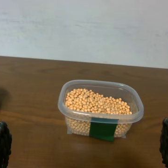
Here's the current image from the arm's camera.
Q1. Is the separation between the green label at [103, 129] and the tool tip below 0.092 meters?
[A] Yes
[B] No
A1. B

